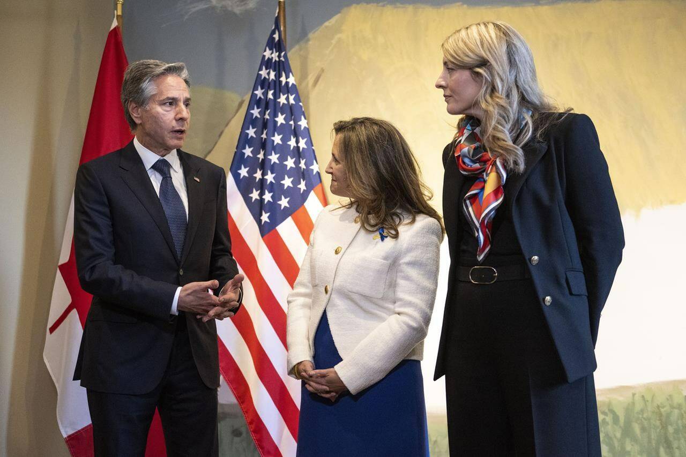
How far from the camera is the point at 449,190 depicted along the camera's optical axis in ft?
6.21

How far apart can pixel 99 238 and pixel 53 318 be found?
124 cm

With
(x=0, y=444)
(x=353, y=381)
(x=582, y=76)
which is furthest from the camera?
(x=582, y=76)

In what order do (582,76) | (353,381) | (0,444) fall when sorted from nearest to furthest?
(353,381) < (0,444) < (582,76)

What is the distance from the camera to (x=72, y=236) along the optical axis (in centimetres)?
318

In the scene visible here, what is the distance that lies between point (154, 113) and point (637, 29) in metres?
2.73

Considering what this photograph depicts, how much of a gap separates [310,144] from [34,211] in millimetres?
1391

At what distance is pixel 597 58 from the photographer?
3711mm

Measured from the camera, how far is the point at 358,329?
2.12 metres

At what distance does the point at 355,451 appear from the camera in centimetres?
204

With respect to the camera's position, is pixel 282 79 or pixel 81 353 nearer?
pixel 81 353

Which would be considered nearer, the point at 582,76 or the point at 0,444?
the point at 0,444

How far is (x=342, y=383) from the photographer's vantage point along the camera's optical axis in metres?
2.05

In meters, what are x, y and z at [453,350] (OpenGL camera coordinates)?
(0.29, -0.33, -1.81)

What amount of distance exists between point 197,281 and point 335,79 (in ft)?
6.16

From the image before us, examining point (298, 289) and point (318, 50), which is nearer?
point (298, 289)

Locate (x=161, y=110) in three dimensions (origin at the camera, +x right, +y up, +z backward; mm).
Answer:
(-639, 416, -2379)

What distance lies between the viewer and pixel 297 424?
3287 millimetres

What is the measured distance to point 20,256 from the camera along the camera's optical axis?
3.22 meters

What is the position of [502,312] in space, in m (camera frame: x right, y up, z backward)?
(0.40, -0.21, -1.69)

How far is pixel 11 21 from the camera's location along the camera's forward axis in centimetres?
323

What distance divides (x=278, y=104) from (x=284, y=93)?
0.07 meters

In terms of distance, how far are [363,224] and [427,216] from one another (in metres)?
0.21
